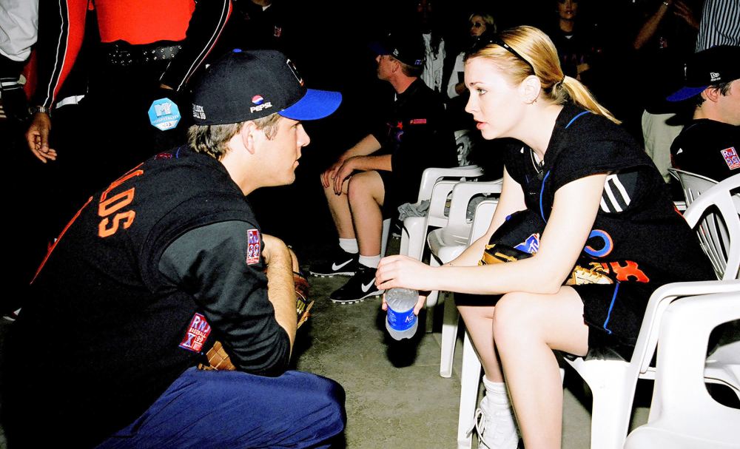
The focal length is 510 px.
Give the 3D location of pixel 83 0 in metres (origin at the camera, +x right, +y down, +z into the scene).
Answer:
(-1.31, -1.03, 2.31)

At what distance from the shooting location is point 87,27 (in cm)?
243

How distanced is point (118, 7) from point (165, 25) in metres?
0.20

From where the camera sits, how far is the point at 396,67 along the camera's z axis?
11.9ft

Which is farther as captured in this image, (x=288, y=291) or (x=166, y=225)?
(x=288, y=291)

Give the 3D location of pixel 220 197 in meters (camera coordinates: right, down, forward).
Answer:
(-0.35, -0.06, 1.20)

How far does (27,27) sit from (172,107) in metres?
0.97

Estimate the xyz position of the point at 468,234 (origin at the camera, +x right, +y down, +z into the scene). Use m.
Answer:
(0.53, 0.06, 2.71)

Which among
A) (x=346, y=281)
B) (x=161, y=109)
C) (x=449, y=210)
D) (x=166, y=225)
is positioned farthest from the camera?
(x=346, y=281)

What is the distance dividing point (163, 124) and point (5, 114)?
1.19 m

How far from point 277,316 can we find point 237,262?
0.26 meters

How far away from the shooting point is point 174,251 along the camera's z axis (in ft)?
3.65

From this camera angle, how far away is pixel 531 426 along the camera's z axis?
1456 millimetres

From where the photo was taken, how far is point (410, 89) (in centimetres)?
365

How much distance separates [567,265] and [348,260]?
2525 mm

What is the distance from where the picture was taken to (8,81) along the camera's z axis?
8.50 feet

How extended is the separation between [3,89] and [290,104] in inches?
78.0

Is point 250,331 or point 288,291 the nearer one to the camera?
point 250,331

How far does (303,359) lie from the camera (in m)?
2.69

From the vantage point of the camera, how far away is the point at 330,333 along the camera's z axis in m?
2.98

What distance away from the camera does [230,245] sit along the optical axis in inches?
44.8

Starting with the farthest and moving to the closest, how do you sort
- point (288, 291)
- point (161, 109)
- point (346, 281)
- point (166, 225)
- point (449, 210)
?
point (346, 281) → point (449, 210) → point (161, 109) → point (288, 291) → point (166, 225)

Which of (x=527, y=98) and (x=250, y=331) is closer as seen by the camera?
(x=250, y=331)
